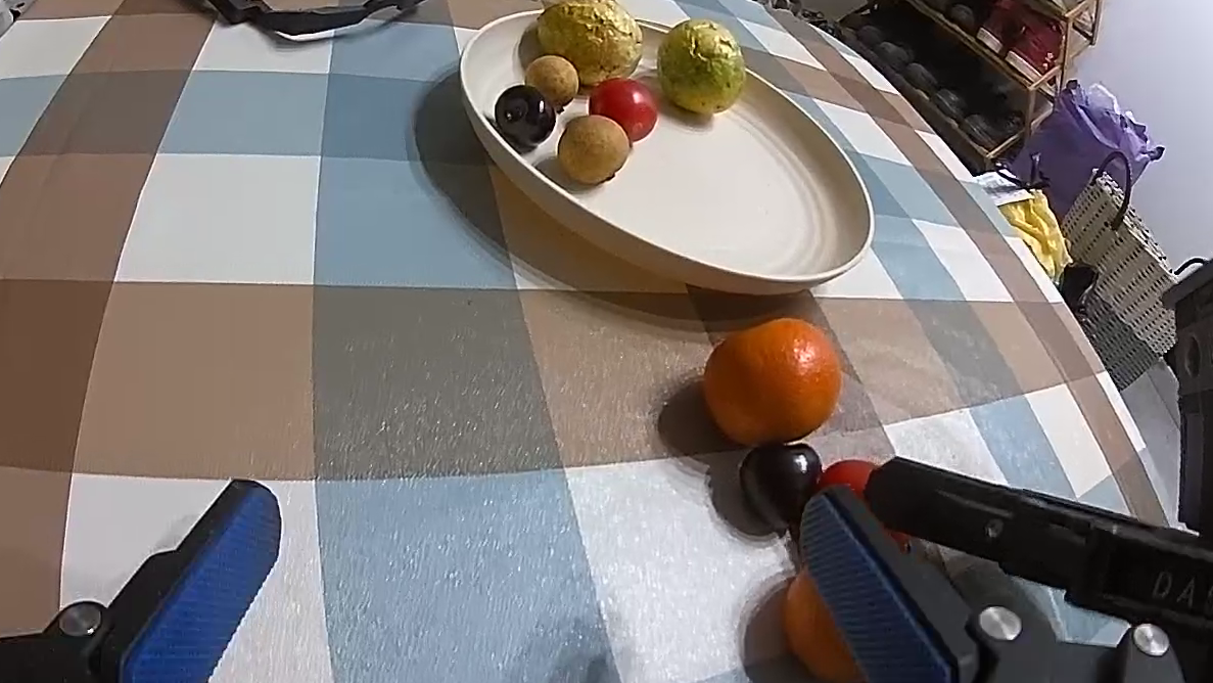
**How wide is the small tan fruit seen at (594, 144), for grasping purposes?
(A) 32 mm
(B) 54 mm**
A

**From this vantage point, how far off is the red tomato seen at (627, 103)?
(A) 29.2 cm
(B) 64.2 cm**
A

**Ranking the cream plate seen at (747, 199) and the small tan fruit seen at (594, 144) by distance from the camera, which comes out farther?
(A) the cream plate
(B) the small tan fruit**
A

